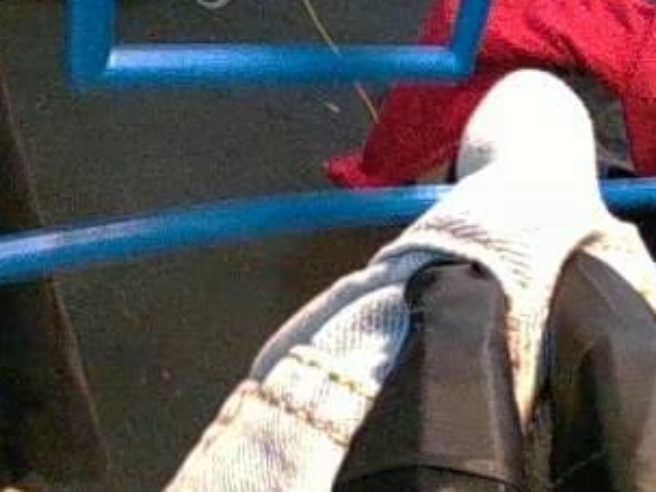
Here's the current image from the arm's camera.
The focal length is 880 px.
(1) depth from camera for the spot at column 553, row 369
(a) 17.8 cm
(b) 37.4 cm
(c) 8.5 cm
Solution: (c) 8.5 cm
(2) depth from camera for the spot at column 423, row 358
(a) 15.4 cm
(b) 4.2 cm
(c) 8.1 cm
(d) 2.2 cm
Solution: (c) 8.1 cm
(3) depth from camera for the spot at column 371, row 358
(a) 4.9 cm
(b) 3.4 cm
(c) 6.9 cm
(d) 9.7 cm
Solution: (d) 9.7 cm
